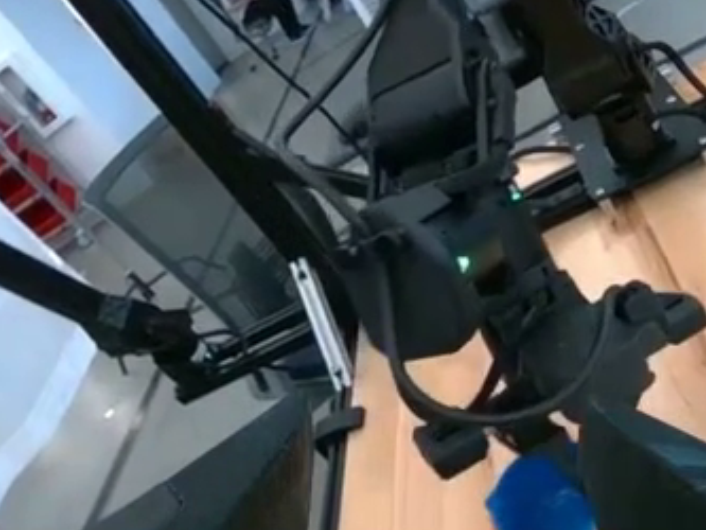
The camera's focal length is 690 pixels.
What's the additional depth of the surface at (410,22) compared with the surface at (431,270)?
Roughly 3.1 inches.
From where this photo was taken, how far away is the surface at (119,121)?
Roughly 197.9 inches.
closer to camera: the surface at (524,261) or the surface at (308,329)?
The surface at (524,261).
Tell me the distance from the viewpoint to the surface at (107,478).
Roughly 107.6 inches.
